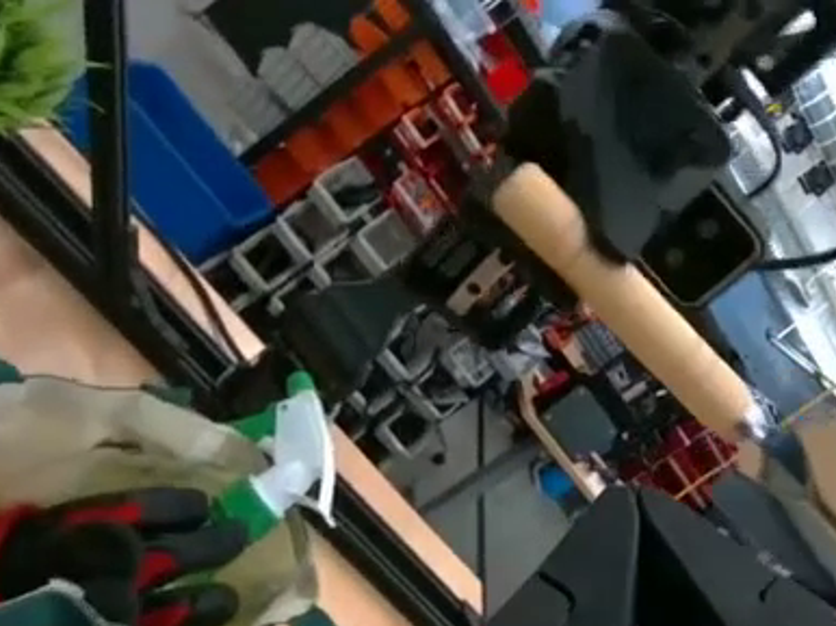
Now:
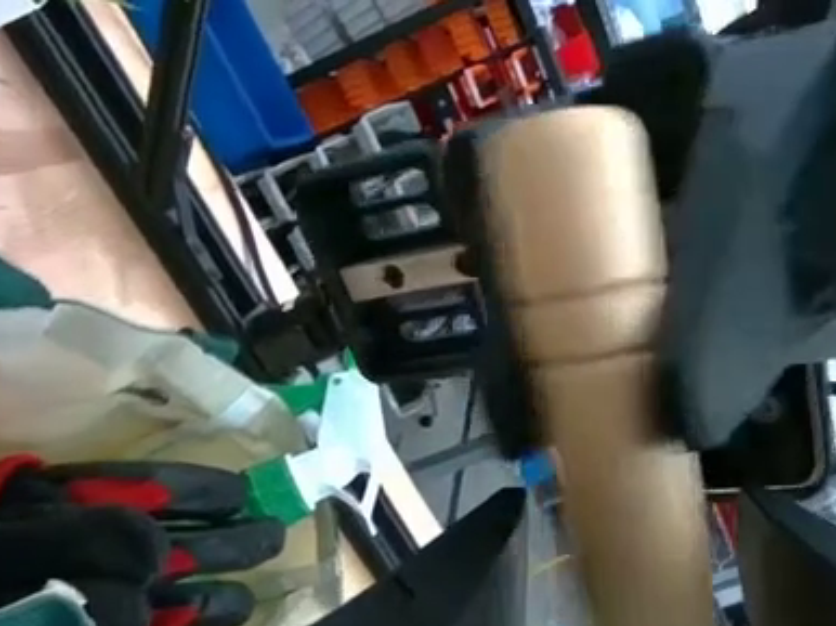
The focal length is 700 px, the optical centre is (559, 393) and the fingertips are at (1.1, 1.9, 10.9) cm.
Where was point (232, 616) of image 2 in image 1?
[222, 610]
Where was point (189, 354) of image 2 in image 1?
[147, 404]
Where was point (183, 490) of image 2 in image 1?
[155, 505]
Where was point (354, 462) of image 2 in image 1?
[310, 471]
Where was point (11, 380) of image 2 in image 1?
[4, 448]
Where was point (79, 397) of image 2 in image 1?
[64, 455]
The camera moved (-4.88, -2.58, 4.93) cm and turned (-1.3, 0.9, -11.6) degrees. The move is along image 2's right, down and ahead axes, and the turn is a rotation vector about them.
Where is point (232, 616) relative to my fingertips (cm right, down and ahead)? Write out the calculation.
Match in image 1: (222, 610)
Lens distortion: small
With the camera's turn undone = (222, 610) rotated by (1.3, -0.9, 11.6) degrees = (175, 521)
Parallax in y = 521 - 616 = -95 px
Pixels from centre = 521 - 393 = 128 px
Depth = (focal length · move down - pixels from centre · move ahead) / parallax = (700 · (-2.58) - 128 · 4.93) / (-95) = (-1806 - 631.04) / (-95) = -2437.04 / (-95) = 25.7 cm
Right of the camera = (x - centre x) · depth / focal length = (232 - 559) · 25.7 / 700 = -12.0 cm
Down from the camera = (y - centre y) · depth / focal length = (616 - 393) · 25.7 / 700 = 8.2 cm
Offset = (right, down, depth) - fingertips = (-12.0, 8.2, 25.7) - (1.1, 1.9, 10.9) = (-13.1, 6.3, 14.8) cm
Between the fingers? no
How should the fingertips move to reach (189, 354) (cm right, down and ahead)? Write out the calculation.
Match in image 1: (147, 404)
Lens distortion: small
With the camera's turn undone = (147, 404) rotated by (1.3, -0.9, 11.6) degrees = (139, 303)
Parallax in y = 303 - 354 = -51 px
Pixels from centre = 303 - 393 = -90 px
Depth = (focal length · move down - pixels from centre · move ahead) / parallax = (700 · (-2.58) - (-90) · 4.93) / (-51) = (-1806 - (-443.7)) / (-51) = -1362.3 / (-51) = 26.7 cm
Right of the camera ≈ -14.3 cm
Down from the camera ≈ -1.5 cm
Offset = (right, down, depth) - fingertips = (-14.3, -1.5, 26.7) - (1.1, 1.9, 10.9) = (-15.4, -3.4, 15.8) cm
Between the fingers? no
